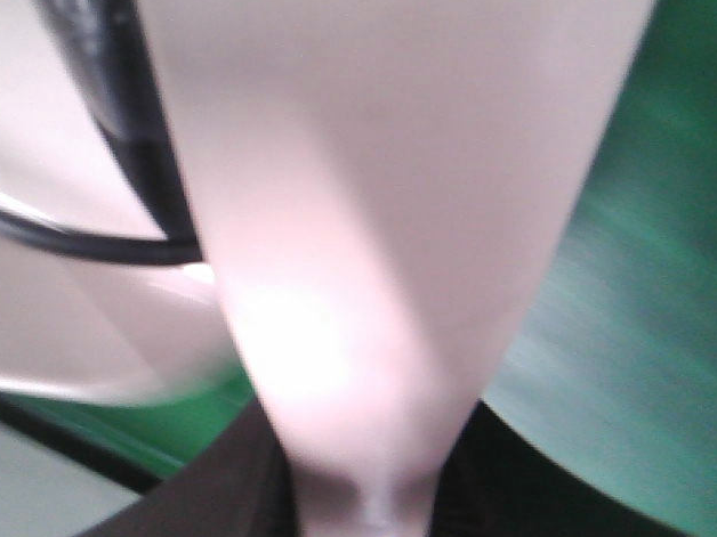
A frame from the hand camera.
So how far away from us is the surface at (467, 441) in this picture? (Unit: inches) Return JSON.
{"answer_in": 3.2}
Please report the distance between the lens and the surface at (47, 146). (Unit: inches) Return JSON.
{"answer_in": 8.3}
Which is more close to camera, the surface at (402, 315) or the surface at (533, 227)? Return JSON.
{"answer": "surface at (402, 315)"}
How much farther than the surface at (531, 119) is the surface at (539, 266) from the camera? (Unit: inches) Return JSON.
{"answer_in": 3.6}
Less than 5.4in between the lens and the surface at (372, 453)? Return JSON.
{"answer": true}
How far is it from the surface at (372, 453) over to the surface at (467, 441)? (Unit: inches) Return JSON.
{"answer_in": 0.5}
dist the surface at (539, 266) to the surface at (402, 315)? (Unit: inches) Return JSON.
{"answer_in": 4.2}
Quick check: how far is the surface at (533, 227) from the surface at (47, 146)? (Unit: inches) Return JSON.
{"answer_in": 7.4}
